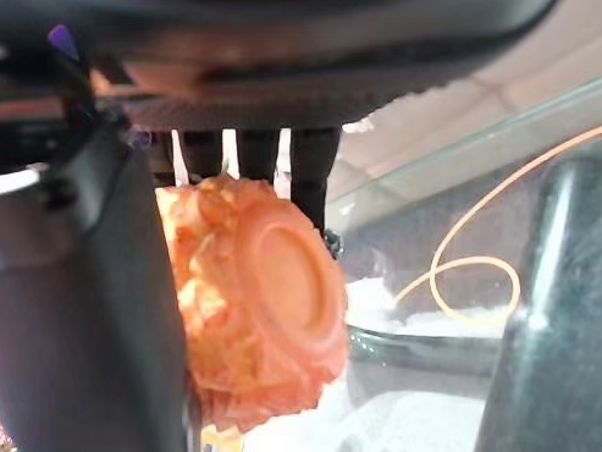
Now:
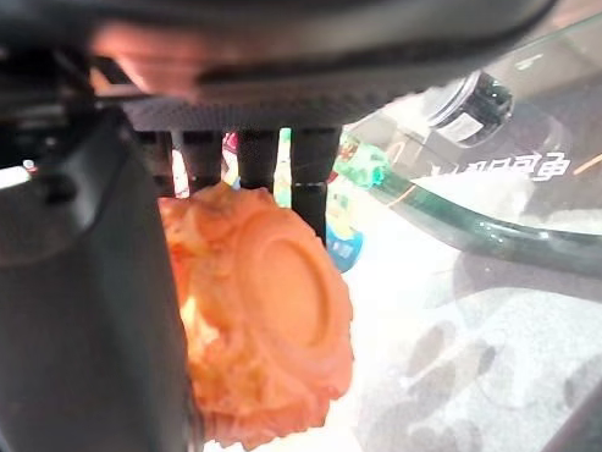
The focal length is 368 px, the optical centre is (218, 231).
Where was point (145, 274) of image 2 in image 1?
on the gripper
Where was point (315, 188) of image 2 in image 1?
on the gripper
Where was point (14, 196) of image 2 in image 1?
on the gripper
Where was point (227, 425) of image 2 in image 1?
moved
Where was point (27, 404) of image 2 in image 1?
on the gripper
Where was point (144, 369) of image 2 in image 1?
on the gripper
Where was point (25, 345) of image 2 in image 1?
on the gripper
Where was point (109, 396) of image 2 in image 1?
on the gripper
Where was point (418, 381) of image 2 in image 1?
out of view
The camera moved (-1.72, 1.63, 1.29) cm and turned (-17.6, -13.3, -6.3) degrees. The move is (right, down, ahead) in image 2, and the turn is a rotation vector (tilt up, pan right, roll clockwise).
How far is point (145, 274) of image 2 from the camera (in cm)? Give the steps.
Match in image 1: it moves with the camera, so can't triangulate
Depth by eye ≈ 6.2 cm
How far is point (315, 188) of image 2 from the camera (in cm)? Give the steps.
Match in image 1: it moves with the camera, so can't triangulate
Depth by eye ≈ 13.7 cm
